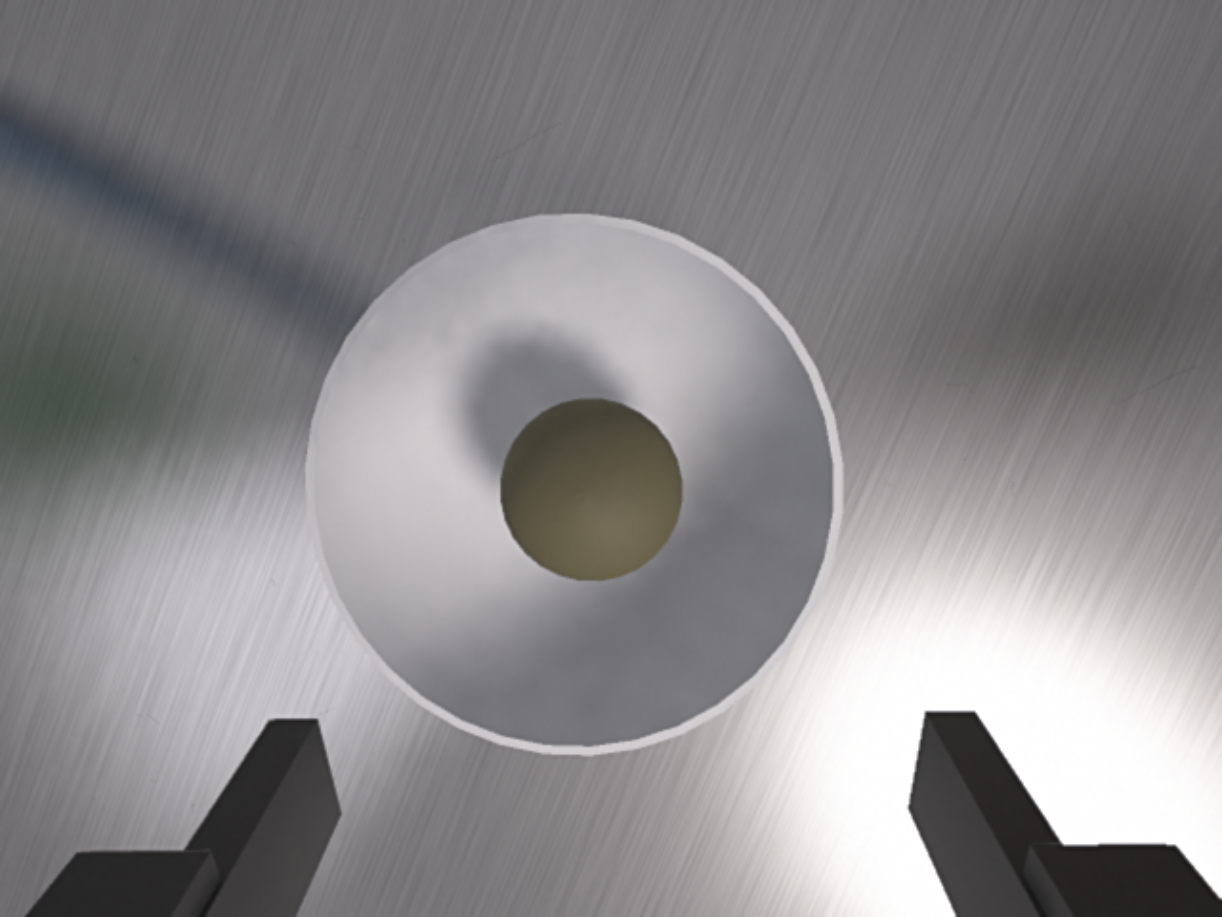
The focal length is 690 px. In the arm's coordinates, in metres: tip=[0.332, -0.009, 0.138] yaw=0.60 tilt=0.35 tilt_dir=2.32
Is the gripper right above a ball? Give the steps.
Ball: pixel (590, 490)
Spot straight below the gripper: (646, 579)
Gap right in the image ≈ -0.014 m
Gap up in the image ≈ 0.043 m
Image right, in the arm's axes = (cos(yaw), sin(yaw)) = (cos(0.60), sin(0.60)) = (0.825, 0.565)
Image up, in the arm's axes = (-sin(yaw), cos(yaw)) = (-0.565, 0.825)
Move = gap right * image right + gap up * image up = -0.014 * (0.825, 0.565) + 0.043 * (-0.565, 0.825) = (-0.036, 0.028) m
New position = tip + move = (0.332, -0.009) + (-0.036, 0.028) = (0.296, 0.019) m
Length of the move = sqrt((-0.036)^2 + 0.028^2) = 0.046 m
Lined up (within 0.02 m)? 0.046 >= 0.02, so no
